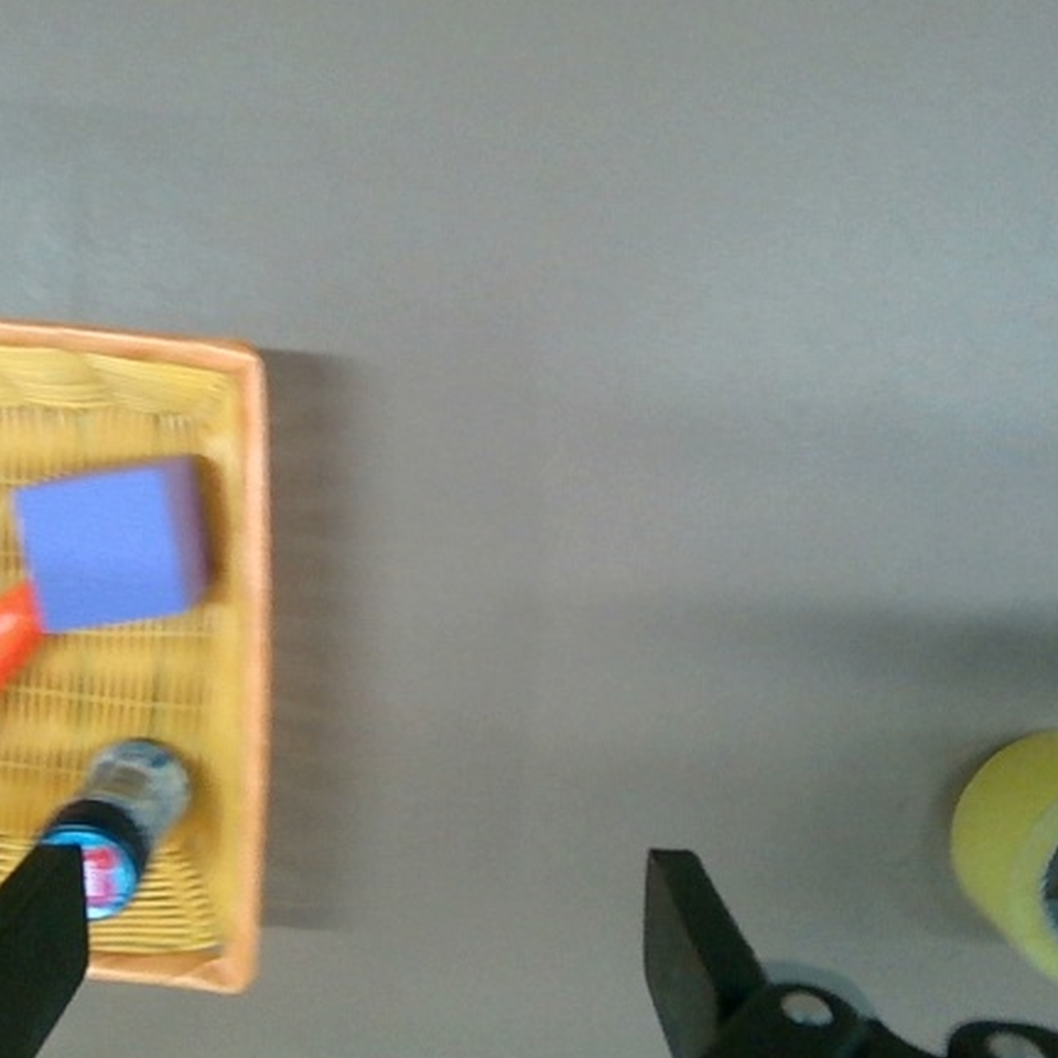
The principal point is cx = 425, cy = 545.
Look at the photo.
in camera coordinates (x right, y down, z forward), what is the position of the small bottle? use cm.
=> -12.4, 11.3, 39.5
